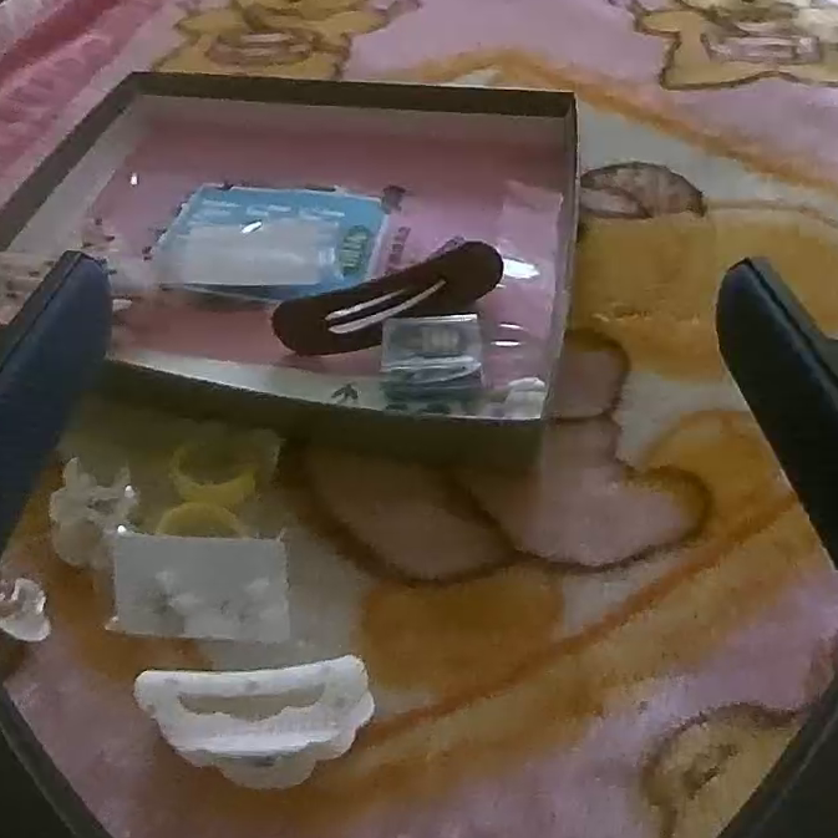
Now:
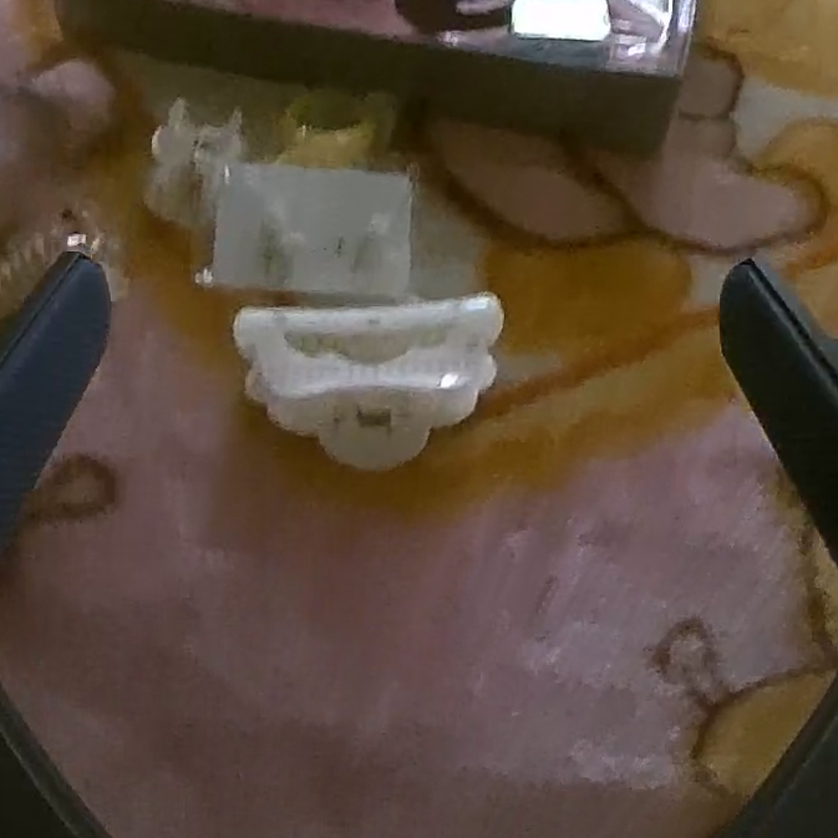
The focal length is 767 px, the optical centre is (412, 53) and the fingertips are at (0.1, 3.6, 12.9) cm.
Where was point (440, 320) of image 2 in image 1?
[310, 683]
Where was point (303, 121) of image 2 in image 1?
[188, 471]
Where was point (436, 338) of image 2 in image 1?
[308, 698]
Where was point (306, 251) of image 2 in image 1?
[196, 609]
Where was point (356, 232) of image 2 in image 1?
[238, 593]
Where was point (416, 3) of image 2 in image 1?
[292, 327]
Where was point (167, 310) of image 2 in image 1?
[84, 655]
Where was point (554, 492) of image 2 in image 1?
[429, 806]
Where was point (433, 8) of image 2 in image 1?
[309, 332]
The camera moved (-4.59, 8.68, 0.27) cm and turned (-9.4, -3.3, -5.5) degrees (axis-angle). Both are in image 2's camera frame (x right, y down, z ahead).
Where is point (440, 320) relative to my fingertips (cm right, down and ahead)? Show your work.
In image 1: (310, 683)
Lens distortion: too large to triangulate
Depth by eye ≈ 20.6 cm
Right of the camera ≈ 0.8 cm
Down from the camera ≈ 7.5 cm
Offset = (right, down, depth) − fingertips = (0.8, 7.5, 20.6) − (0.1, 3.6, 12.9) = (0.7, 3.9, 7.7) cm
Between the fingers? no
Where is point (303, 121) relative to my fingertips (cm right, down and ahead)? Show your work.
In image 1: (188, 471)
Lens distortion: too large to triangulate
Depth by eye ≈ 30.2 cm
Right of the camera = (x − centre x) × depth ÷ focal length = (303 − 412) × 30.2 ÷ 767 = -4.3 cm
Down from the camera = (y − centre y) × depth ÷ focal length = (121 − 53) × 30.2 ÷ 767 = 2.7 cm
Offset = (right, down, depth) − fingertips = (-4.3, 2.7, 30.2) − (0.1, 3.6, 12.9) = (-4.4, -0.9, 17.3) cm
Between the fingers? no
